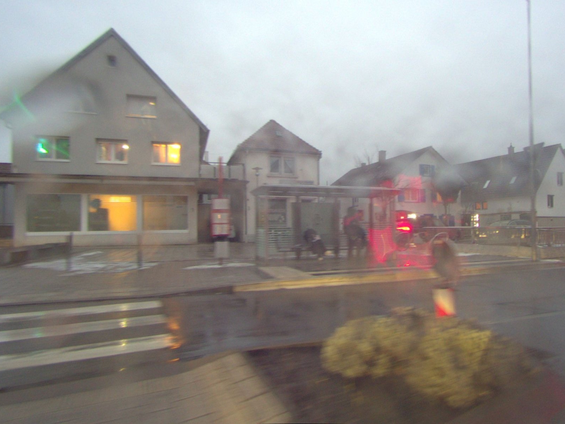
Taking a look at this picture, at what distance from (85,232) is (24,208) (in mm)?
3350

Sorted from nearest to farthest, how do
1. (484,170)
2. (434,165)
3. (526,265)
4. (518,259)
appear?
(526,265) → (518,259) → (434,165) → (484,170)

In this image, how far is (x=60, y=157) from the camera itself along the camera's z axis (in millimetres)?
21307

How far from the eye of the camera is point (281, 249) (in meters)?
11.7

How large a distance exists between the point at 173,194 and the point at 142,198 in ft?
5.94

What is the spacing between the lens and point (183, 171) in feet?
74.1

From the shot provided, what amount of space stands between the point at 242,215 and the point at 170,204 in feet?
15.9

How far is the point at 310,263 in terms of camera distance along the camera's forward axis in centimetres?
1024

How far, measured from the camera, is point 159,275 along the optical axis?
852 centimetres

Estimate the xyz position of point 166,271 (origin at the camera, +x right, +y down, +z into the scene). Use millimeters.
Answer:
(-2992, 1479, 9179)

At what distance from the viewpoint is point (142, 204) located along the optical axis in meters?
22.2

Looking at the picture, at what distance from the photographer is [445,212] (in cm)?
3183

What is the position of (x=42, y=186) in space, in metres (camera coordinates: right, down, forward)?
(-13.78, -1.39, 20.93)

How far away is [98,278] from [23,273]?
7.41 ft

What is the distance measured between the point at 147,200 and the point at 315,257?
1425cm

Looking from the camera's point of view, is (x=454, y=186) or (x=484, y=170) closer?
(x=454, y=186)

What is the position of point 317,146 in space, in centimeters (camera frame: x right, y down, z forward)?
(265, -469, 2602)

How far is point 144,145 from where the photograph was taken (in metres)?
22.1

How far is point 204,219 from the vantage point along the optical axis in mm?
29308

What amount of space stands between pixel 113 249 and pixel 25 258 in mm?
9765

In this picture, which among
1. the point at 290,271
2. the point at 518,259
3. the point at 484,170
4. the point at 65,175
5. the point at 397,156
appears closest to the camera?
the point at 290,271

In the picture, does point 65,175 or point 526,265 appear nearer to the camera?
point 526,265

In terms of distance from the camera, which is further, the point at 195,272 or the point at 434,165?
the point at 434,165
